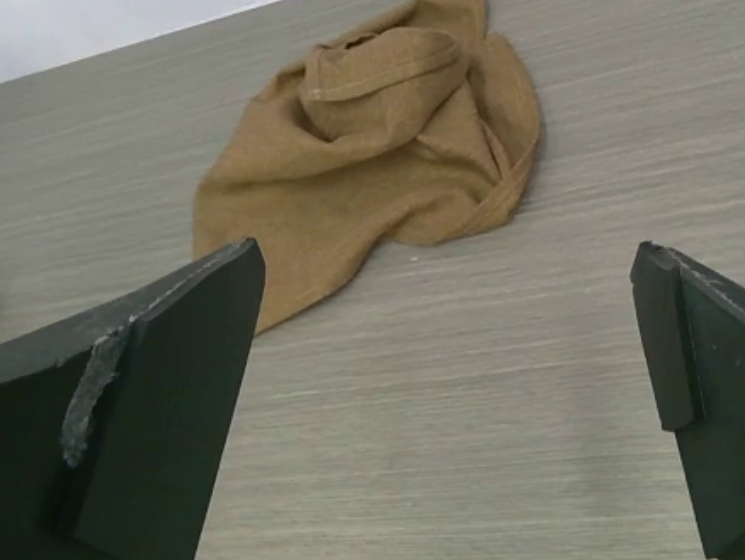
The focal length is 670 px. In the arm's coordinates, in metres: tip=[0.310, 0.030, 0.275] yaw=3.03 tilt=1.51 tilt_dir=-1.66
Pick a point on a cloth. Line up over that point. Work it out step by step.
Cloth: pixel (398, 133)
Going straight down, the gripper lands at: (627, 494)
Error right in the image ≈ -0.114 m
Error up in the image ≈ 0.225 m
Image right, in the arm's axes = (cos(yaw), sin(yaw)) = (cos(3.03), sin(3.03)) = (-0.994, 0.111)
Image up, in the arm's axes = (-sin(yaw), cos(yaw)) = (-0.111, -0.994)
Move = error right · image right + error up · image up = -0.114 · (-0.994, 0.111) + 0.225 · (-0.111, -0.994) = (0.088, -0.236) m
New position = tip + move = (0.310, 0.030) + (0.088, -0.236) = (0.398, -0.206) m
Distance to move = √(0.088² + (-0.236)²) = 0.252 m
Lined up already (within 0.02 m)? 0.252 ≥ 0.02, so no
